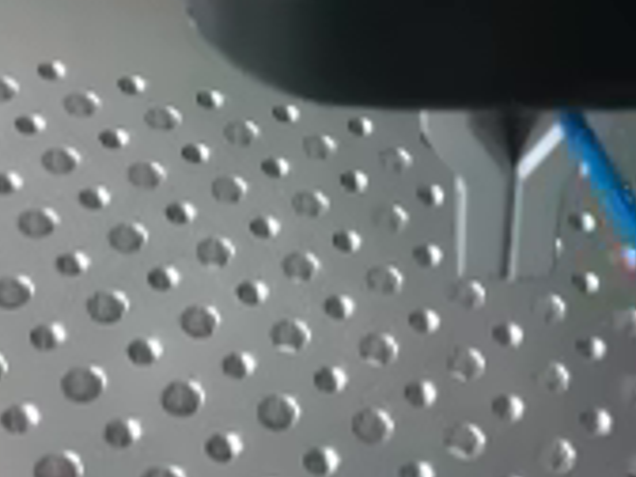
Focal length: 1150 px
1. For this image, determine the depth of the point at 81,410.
24 cm.
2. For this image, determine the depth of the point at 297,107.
30 cm.
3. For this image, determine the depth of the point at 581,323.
27 cm.
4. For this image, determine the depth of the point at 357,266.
27 cm.
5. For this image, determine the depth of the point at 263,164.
29 cm.
